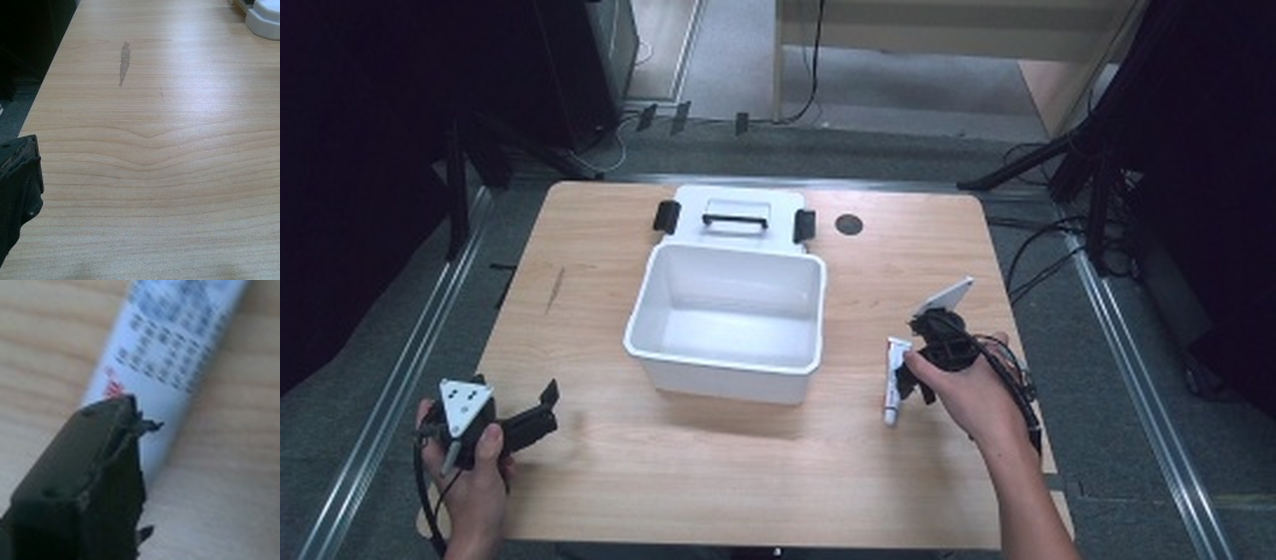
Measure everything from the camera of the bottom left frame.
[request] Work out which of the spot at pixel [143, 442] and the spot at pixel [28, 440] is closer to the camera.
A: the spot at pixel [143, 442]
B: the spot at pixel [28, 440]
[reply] A
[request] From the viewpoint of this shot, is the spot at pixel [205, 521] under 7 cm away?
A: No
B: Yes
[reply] A
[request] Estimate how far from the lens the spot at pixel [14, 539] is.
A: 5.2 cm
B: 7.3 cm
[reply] B
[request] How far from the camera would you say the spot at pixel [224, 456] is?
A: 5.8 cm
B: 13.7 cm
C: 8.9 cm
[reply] B
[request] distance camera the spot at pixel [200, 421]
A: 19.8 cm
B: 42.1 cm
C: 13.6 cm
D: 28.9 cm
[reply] C
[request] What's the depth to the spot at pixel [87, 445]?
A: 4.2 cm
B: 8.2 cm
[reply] B
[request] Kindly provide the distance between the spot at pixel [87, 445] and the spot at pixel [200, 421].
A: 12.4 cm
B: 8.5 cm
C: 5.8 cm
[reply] C
